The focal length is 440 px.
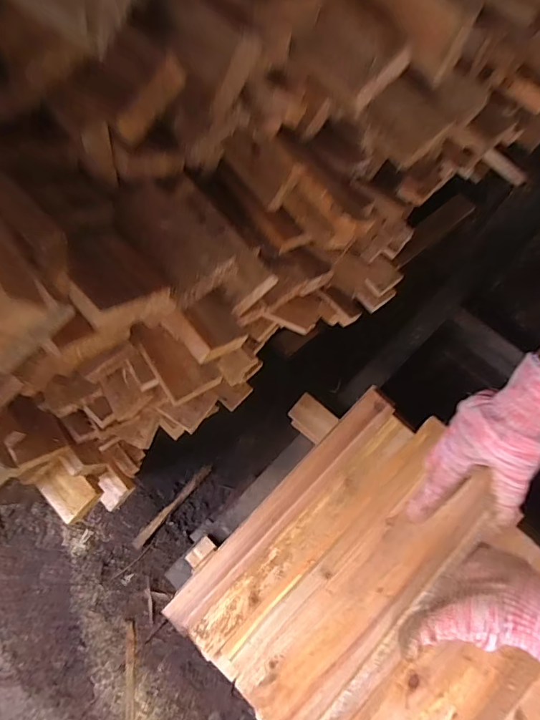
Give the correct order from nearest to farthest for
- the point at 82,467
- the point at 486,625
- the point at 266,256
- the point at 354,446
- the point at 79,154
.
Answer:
the point at 79,154, the point at 486,625, the point at 266,256, the point at 82,467, the point at 354,446

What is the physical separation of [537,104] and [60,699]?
119.9 cm

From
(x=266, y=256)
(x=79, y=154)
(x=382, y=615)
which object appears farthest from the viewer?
(x=266, y=256)

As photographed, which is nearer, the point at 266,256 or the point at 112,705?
the point at 266,256

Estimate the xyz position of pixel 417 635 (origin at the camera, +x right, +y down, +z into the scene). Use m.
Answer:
(0.126, 0.236, 0.380)

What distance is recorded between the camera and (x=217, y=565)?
0.723 meters

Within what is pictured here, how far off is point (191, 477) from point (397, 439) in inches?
17.39

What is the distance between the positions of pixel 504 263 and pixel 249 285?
3.014 feet

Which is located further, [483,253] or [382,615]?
[483,253]

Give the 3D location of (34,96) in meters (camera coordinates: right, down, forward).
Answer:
(-0.135, -0.152, 0.256)

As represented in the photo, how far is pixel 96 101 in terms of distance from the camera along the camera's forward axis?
257 mm

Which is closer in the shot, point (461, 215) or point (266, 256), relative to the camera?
point (266, 256)

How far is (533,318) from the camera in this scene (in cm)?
96.8

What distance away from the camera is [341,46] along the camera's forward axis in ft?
1.135

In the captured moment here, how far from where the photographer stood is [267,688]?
1.336 feet

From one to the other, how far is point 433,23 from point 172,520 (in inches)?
34.67

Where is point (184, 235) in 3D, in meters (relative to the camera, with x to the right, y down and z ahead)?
(-0.060, -0.087, 0.311)

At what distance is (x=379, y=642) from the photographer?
39.4 cm

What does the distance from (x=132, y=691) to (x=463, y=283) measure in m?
1.126

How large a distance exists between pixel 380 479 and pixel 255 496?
228mm

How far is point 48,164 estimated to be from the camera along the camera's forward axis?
28.0 centimetres

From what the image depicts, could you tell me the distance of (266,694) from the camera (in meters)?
0.404

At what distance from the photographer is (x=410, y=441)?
74.6 cm
